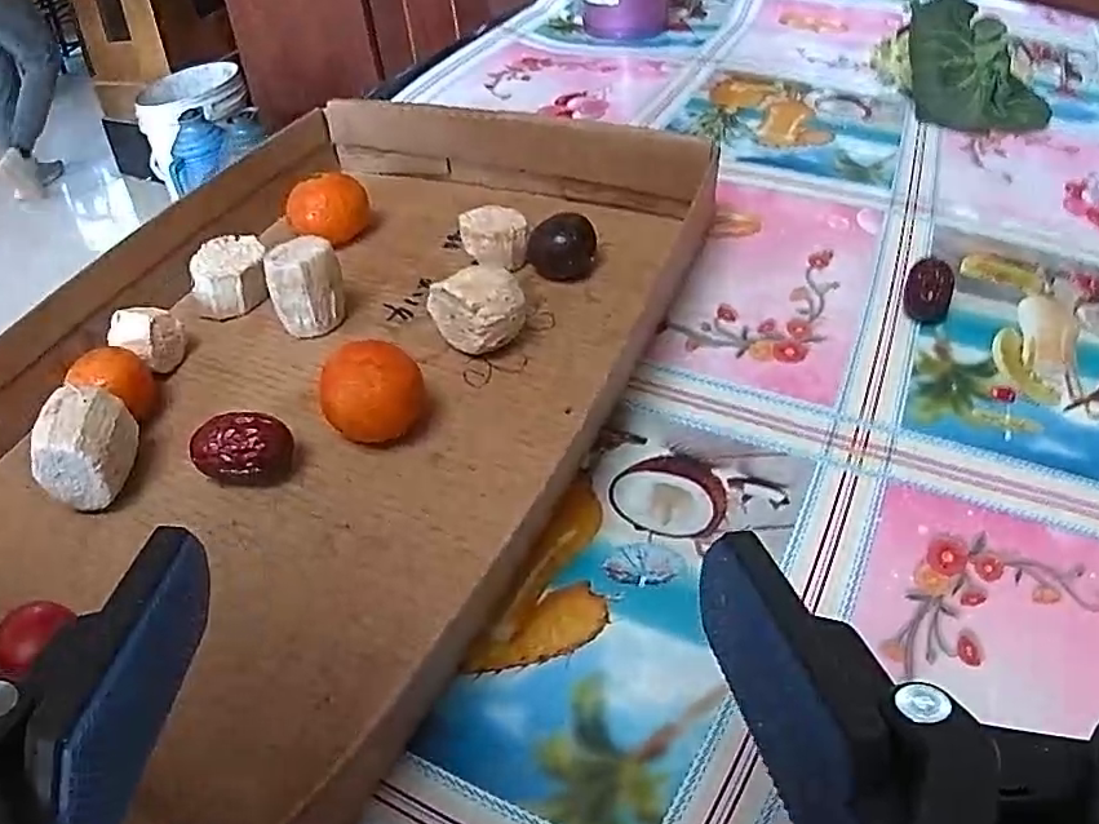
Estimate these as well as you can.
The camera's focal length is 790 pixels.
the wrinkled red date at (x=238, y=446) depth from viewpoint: 22.5 cm
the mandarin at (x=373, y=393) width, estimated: 3.2 cm
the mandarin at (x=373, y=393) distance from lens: 22.7 cm
